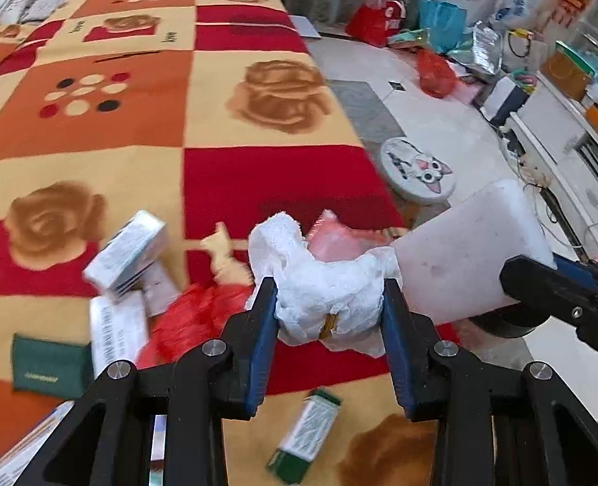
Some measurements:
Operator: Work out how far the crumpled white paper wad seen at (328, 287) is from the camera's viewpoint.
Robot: 11 cm.
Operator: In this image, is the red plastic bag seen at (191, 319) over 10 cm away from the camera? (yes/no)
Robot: Yes.
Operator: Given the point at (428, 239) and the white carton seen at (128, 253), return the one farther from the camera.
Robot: The white carton seen at (128, 253).
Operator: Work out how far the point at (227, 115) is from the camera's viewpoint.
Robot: 39 cm.
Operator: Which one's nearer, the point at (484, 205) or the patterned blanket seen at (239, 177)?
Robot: The point at (484, 205).
